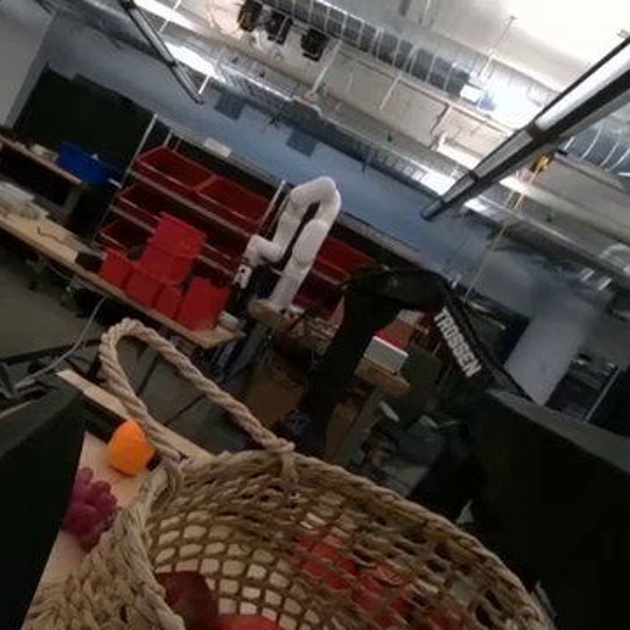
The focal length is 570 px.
Along the camera's viewing axis, the basket @ (321, 553) is forty-five centimetres out.
I need to move sideways to line up with the basket @ (321, 553), and the move is six centimetres to the right.
